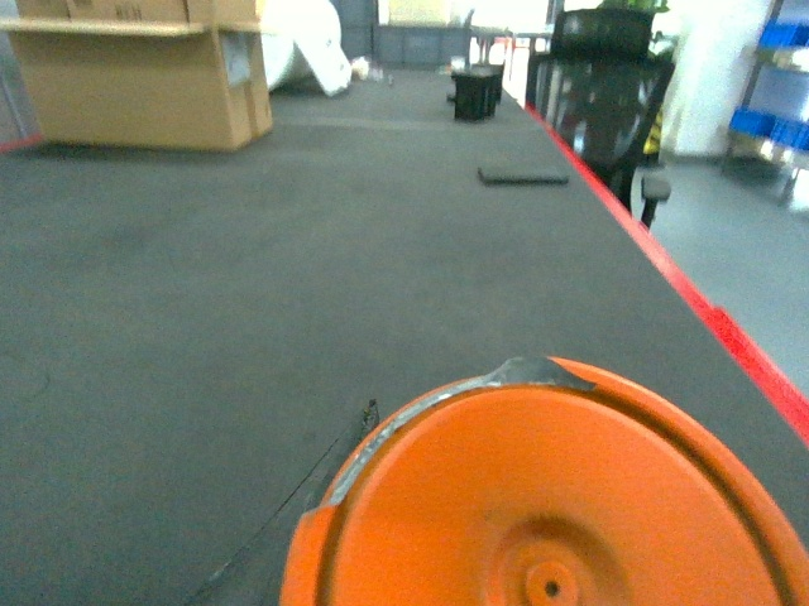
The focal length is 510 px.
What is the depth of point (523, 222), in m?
0.81
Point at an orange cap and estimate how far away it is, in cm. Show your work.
Position in the image: (556, 500)
Edge pixels: (333, 481), (759, 481)
Span in pixels = 759 - 333 = 426 px
Real span ≈ 6.2 cm
Depth = focal length * real span / span in pixels = 510 * 6.2 / 426 = 7.4 cm
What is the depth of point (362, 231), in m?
0.76
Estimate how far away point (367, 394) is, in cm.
44.2
